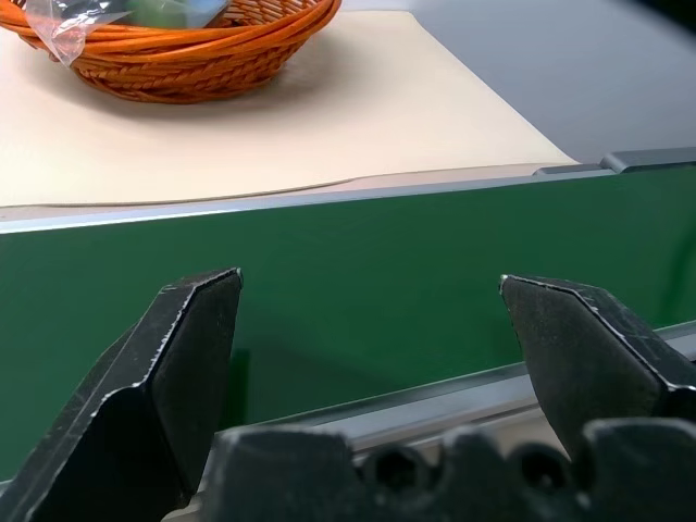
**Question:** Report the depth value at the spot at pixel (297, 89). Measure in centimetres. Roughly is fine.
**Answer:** Approximately 33 centimetres.

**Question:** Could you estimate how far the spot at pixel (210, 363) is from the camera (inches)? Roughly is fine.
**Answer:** Its depth is about 3 inches.

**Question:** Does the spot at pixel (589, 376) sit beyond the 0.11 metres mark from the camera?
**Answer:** no

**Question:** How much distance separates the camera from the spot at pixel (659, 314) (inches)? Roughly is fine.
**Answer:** The camera is 6 inches from the spot at pixel (659, 314).

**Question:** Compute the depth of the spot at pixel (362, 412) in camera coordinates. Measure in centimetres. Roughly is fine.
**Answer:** Estimated at 10 centimetres.

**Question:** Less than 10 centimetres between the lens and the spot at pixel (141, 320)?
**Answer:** yes

